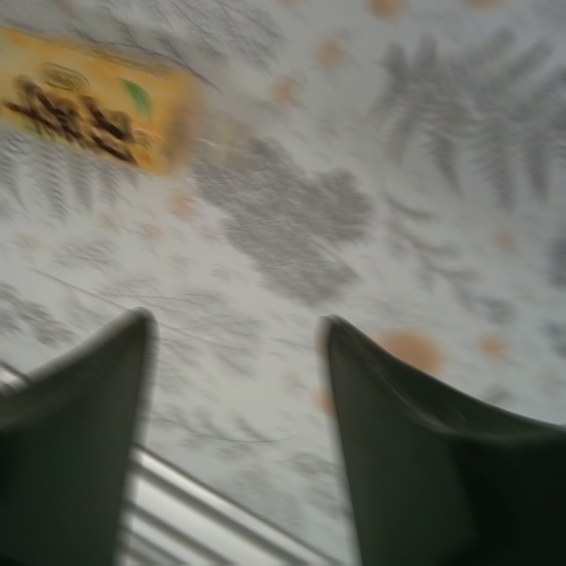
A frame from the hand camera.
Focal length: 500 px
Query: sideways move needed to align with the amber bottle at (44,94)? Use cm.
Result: 11 cm to the left
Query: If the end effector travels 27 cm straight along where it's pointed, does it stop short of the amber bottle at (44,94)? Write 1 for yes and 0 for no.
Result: 0
